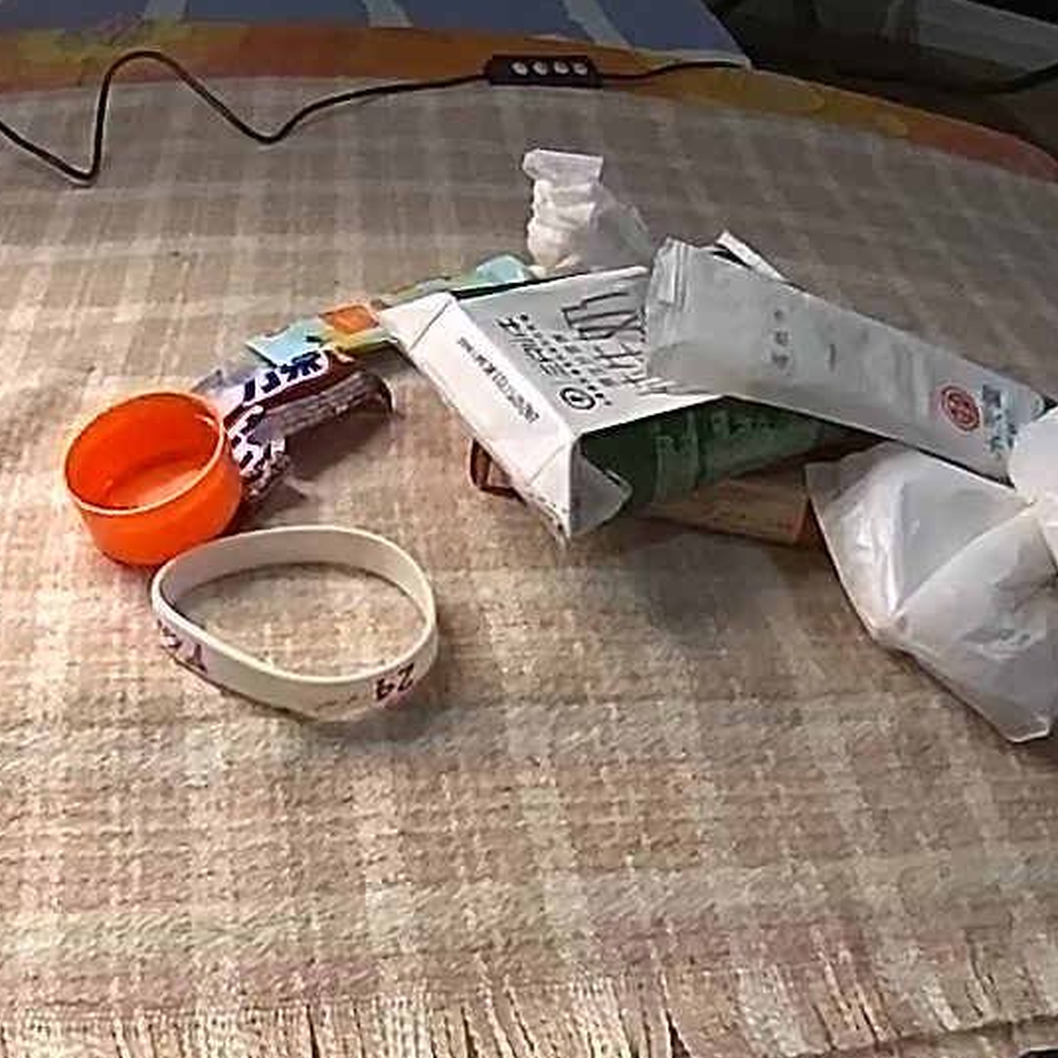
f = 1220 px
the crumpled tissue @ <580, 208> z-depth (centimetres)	38.2
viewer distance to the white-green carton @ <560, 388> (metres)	0.307
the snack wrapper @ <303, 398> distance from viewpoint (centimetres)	34.9
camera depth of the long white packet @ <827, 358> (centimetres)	31.8
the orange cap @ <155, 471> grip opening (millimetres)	47
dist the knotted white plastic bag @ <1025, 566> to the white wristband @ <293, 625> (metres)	0.196
